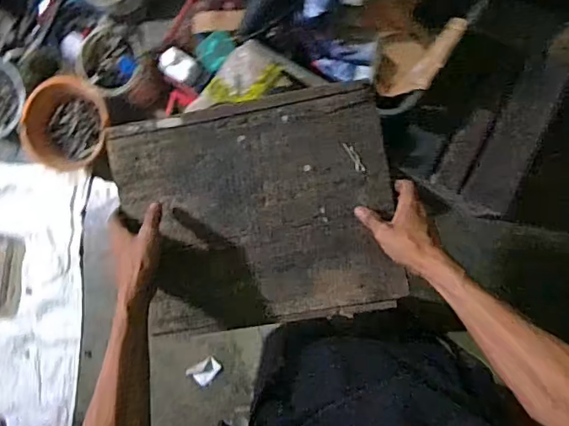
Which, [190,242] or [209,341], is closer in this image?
[190,242]

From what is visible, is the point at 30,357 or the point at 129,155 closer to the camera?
the point at 129,155

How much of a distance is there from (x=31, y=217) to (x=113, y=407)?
46.65 inches

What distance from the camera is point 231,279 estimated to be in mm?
650

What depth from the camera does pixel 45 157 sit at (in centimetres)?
144.8

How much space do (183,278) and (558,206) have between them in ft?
3.195

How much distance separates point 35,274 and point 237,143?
3.597ft

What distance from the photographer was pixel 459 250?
1.246 metres

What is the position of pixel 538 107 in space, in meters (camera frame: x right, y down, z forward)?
(0.584, -0.244, 1.192)

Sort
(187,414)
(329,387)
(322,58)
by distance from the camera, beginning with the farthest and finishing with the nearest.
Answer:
1. (187,414)
2. (322,58)
3. (329,387)

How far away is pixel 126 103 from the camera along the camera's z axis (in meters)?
1.351

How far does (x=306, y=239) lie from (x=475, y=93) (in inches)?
29.98

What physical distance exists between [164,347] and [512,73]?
111.5 cm

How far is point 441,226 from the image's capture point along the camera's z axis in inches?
48.91

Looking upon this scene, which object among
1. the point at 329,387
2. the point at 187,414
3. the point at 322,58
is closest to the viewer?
the point at 329,387

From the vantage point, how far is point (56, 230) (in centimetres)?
147.4

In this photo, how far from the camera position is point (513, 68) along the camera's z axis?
1.176m

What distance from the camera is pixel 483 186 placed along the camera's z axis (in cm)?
124.0

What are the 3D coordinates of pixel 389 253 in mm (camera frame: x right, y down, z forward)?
(117, 46, 568)

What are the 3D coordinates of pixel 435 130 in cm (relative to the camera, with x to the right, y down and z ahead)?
(36.1, -19.9, 122.9)

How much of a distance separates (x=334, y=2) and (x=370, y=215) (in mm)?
572

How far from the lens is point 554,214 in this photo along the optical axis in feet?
4.050
